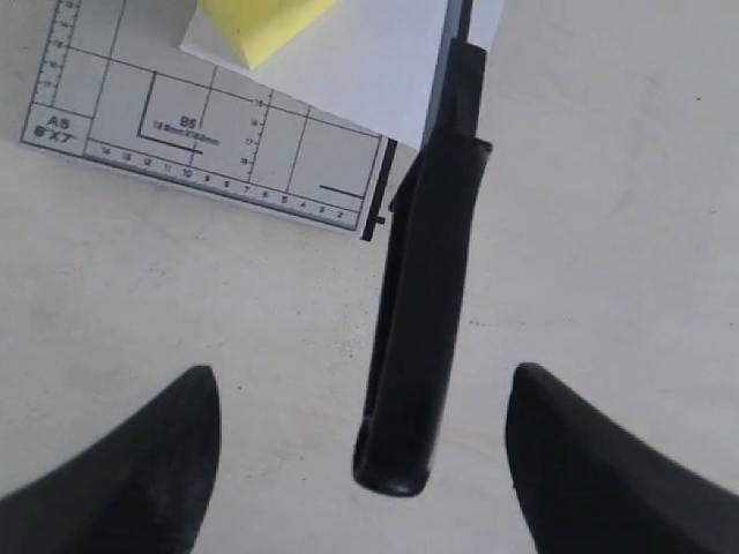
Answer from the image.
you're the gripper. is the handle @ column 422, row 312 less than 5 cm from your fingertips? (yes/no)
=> Yes.
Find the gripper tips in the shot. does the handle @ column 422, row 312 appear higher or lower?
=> Higher.
